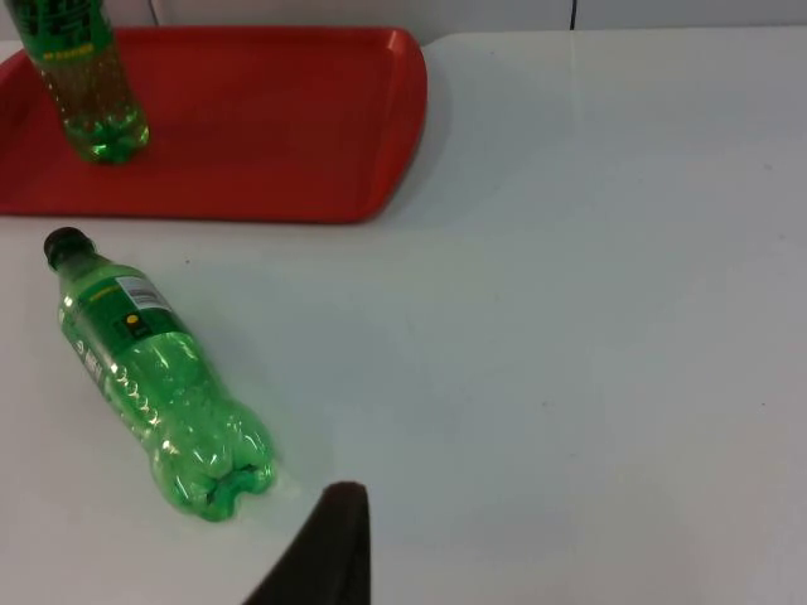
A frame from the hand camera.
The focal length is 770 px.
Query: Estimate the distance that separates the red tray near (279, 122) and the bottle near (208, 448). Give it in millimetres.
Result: I'd say 345 mm.
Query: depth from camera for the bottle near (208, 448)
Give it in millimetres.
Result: Depth: 402 mm.
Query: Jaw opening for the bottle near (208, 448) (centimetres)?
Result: I'd estimate 5.7 cm.
